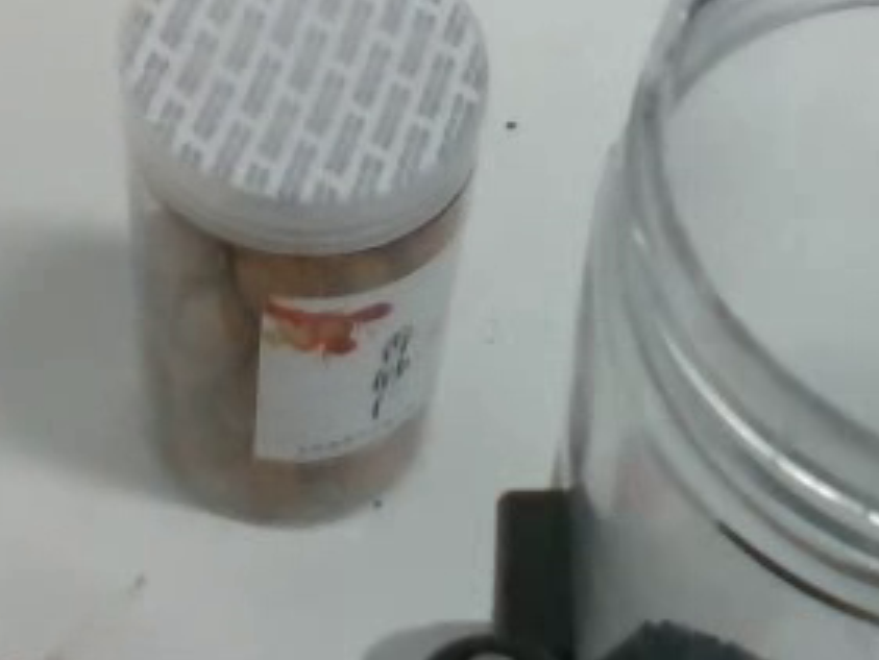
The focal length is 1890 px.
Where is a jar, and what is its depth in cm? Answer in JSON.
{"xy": [304, 70], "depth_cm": 32.9}
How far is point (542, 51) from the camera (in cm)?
49.8
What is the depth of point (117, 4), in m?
0.485
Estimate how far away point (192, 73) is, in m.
0.324
